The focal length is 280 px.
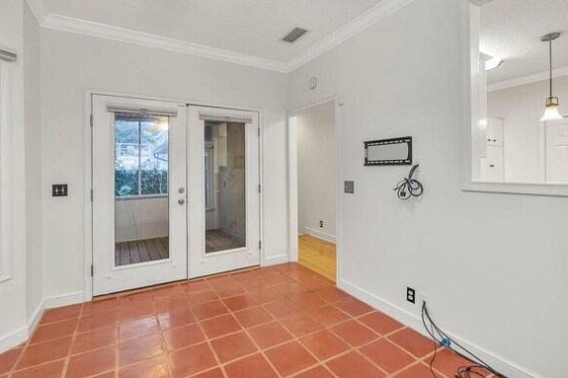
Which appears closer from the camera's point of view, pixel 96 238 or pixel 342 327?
pixel 342 327

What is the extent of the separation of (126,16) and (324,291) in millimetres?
3319

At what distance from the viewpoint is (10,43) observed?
1977mm

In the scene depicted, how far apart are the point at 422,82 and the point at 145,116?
2669 mm

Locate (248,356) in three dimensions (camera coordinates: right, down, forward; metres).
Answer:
(-0.25, 1.16, 1.95)

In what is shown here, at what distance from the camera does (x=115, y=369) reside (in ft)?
5.92

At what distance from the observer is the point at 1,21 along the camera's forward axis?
1.93 metres

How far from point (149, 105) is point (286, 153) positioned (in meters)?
1.79

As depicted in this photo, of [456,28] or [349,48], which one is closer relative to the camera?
[456,28]

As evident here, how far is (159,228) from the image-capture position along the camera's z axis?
3.11 metres

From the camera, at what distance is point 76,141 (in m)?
2.65

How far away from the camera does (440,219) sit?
216 cm

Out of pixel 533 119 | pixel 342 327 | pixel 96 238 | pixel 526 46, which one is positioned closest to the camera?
pixel 342 327

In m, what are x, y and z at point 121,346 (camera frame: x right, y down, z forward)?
(-1.19, 1.16, 2.04)

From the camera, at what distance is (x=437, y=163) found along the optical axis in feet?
7.09

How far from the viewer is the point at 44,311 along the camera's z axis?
252 cm

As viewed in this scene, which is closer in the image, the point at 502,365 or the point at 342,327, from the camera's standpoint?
the point at 502,365

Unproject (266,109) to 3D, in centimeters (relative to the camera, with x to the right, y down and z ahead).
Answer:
(-24, -106, 373)

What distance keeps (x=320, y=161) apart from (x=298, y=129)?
93 cm

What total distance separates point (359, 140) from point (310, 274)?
68.6 inches

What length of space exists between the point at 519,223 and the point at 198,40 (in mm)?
3271

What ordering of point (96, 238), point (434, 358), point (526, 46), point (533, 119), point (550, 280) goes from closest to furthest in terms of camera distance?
point (550, 280) < point (434, 358) < point (96, 238) < point (526, 46) < point (533, 119)

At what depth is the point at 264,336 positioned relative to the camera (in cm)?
220
